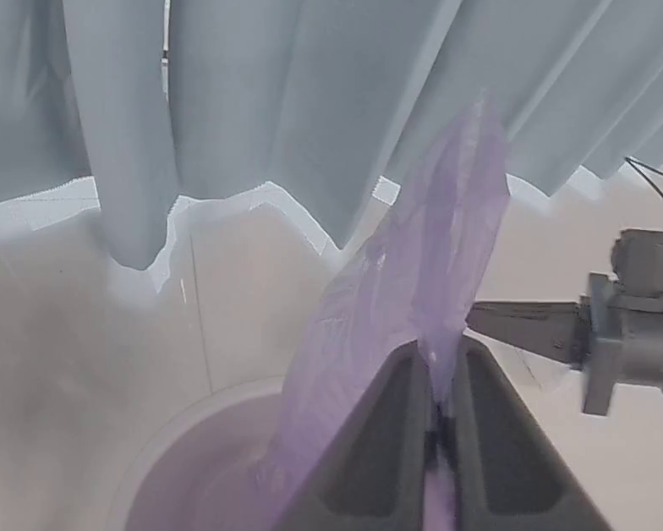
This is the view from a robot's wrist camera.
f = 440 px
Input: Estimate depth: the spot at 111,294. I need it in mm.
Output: 518
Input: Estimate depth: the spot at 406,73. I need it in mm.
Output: 327
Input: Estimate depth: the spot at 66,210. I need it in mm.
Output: 540
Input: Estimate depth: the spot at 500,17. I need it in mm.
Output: 371
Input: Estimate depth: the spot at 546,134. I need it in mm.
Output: 589
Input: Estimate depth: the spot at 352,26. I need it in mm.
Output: 336
